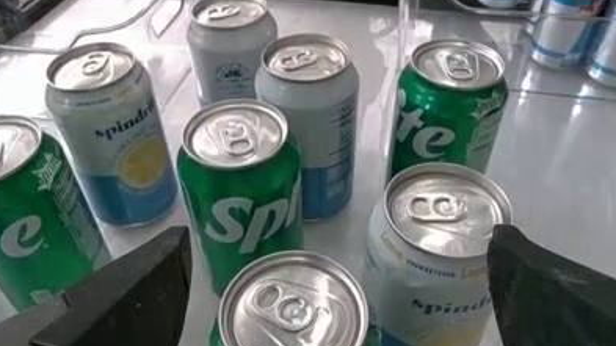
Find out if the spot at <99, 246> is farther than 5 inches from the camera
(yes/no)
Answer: Yes.
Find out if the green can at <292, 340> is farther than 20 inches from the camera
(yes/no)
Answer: No.
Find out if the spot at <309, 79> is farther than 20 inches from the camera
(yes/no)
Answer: No.
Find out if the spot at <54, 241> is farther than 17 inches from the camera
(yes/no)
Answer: No.
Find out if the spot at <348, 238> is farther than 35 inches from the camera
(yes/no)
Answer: No.
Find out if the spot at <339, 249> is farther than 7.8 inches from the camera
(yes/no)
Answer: Yes.
